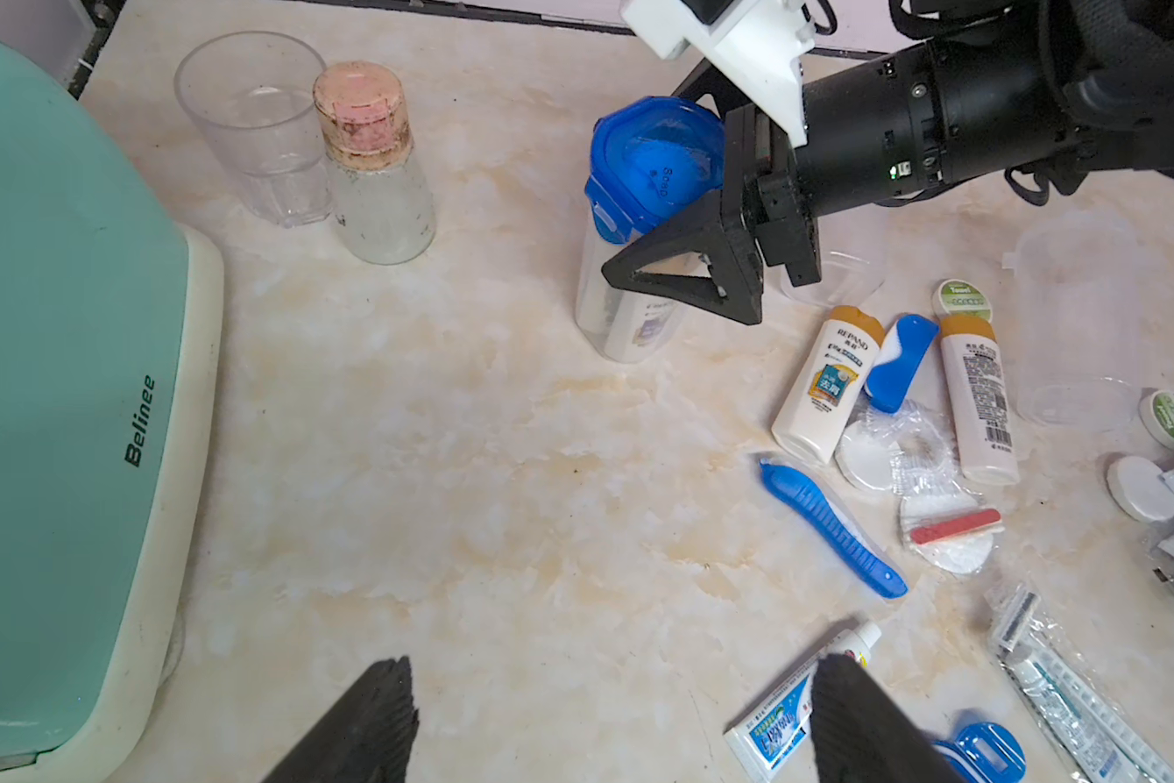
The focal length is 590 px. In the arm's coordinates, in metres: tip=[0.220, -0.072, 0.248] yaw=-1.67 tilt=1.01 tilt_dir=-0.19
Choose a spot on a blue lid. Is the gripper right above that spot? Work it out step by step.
Blue lid: at (654, 157)
Going straight down, the gripper lands at: (542, 722)
Error right in the picture ≈ 0.038 m
Error up in the picture ≈ 0.227 m
Picture right, in the arm's axes = (cos(yaw), sin(yaw)) = (cos(-1.67), sin(-1.67)) = (-0.099, -0.995)
Picture up, in the arm's axes = (-sin(yaw), cos(yaw)) = (0.995, -0.099)
Move = error right * picture right + error up * picture up = 0.038 * (-0.099, -0.995) + 0.227 * (0.995, -0.099) = (0.222, -0.060) m
New position = tip + move = (0.220, -0.072) + (0.222, -0.060) = (0.442, -0.132) m
Distance to move = sqrt(0.222^2 + (-0.060)^2) = 0.230 m
Lined up (within 0.02 m)? 0.230 >= 0.02, so no
